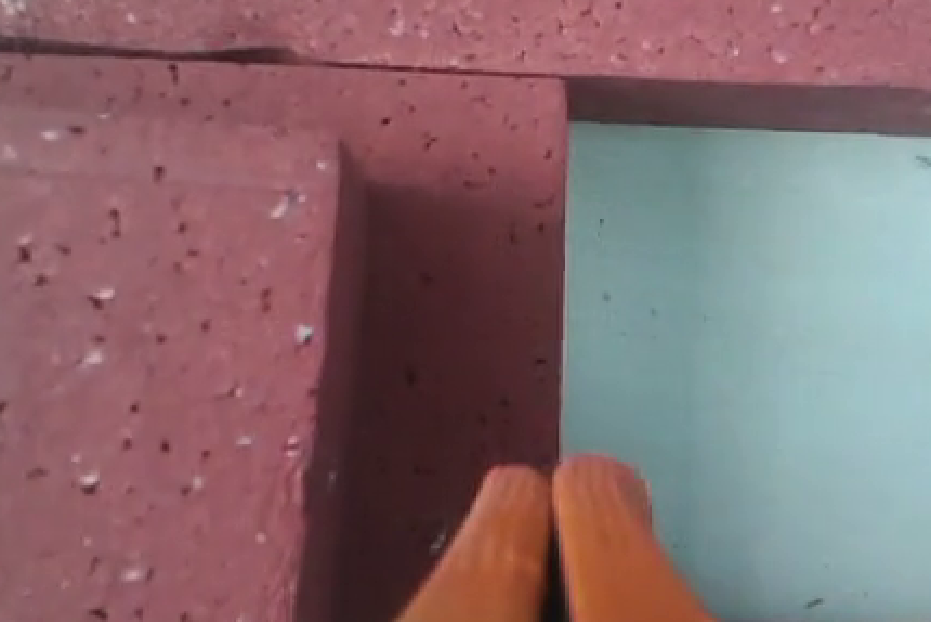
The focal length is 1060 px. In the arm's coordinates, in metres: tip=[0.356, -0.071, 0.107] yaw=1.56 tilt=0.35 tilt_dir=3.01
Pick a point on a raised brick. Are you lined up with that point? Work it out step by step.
Raised brick: pixel (92, 434)
Going straight down, the gripper lands at: (533, 423)
Error right in the picture ≈ -0.062 m
Error up in the picture ≈ 0.006 m
Picture right, in the arm's axes = (cos(yaw), sin(yaw)) = (cos(1.56), sin(1.56)) = (0.011, 1.000)
Picture up, in the arm's axes = (-sin(yaw), cos(yaw)) = (-1.000, 0.011)
Move = error right × picture right + error up × picture up = -0.062 × (0.011, 1.000) + 0.006 × (-1.000, 0.011) = (-0.007, -0.062) m
Target = tip + move = (0.356, -0.071) + (-0.007, -0.062) = (0.349, -0.133) m
Distance to move = √((-0.007)² + (-0.062)²) = 0.062 m
Lined up (within 0.02 m)? 0.062 ≥ 0.02, so no
